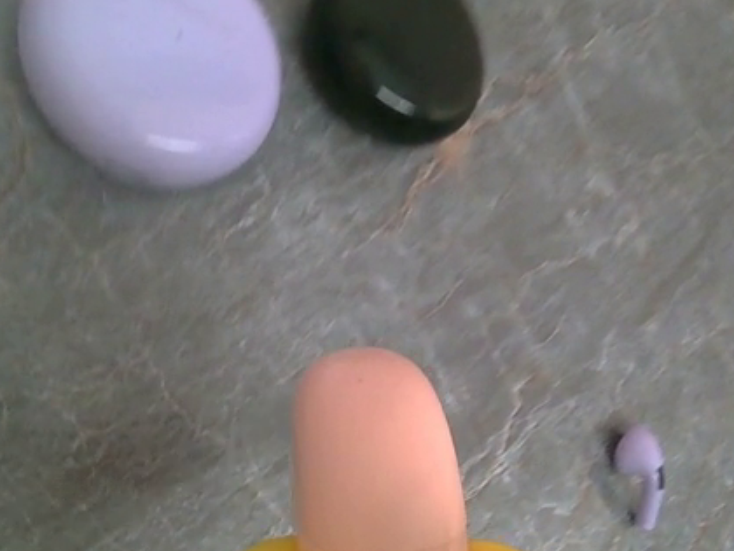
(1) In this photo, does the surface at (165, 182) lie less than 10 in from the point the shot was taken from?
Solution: yes
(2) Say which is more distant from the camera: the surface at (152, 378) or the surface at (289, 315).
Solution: surface at (289, 315)
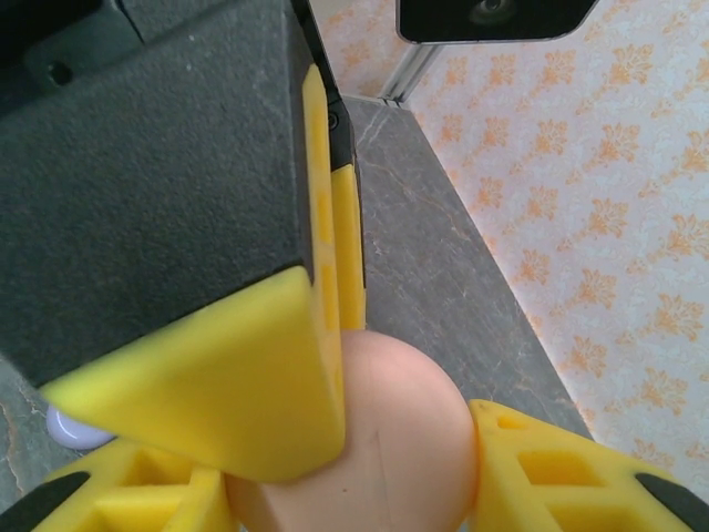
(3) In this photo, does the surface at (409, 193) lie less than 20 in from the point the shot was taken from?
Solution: no
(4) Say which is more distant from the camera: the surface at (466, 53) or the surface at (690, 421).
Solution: surface at (466, 53)
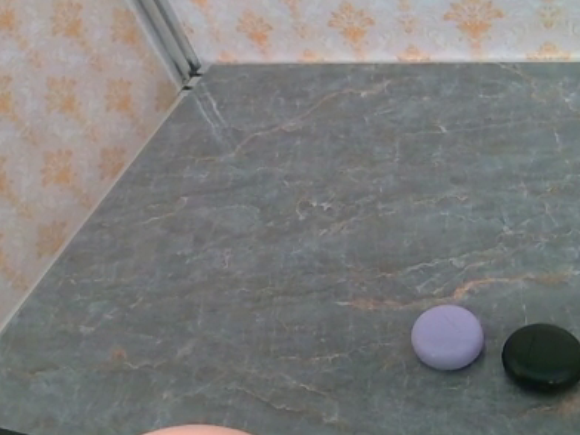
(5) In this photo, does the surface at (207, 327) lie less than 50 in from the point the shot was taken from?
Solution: yes
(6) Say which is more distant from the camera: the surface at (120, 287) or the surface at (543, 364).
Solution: surface at (120, 287)
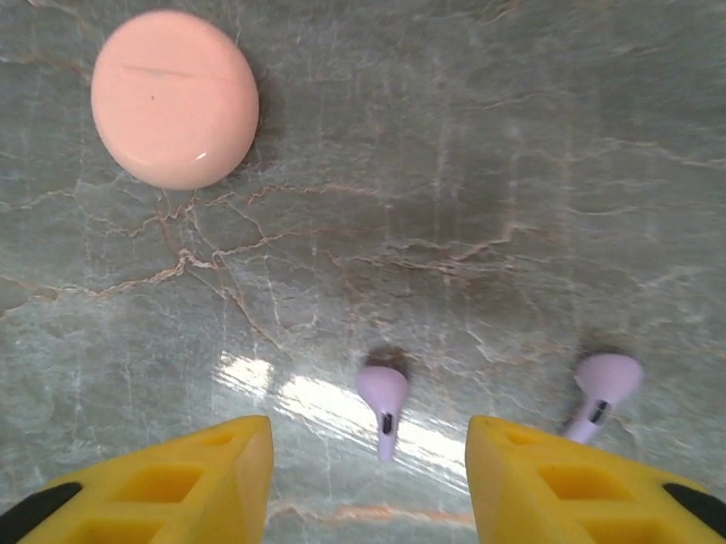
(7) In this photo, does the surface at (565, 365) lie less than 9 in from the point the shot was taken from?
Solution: yes
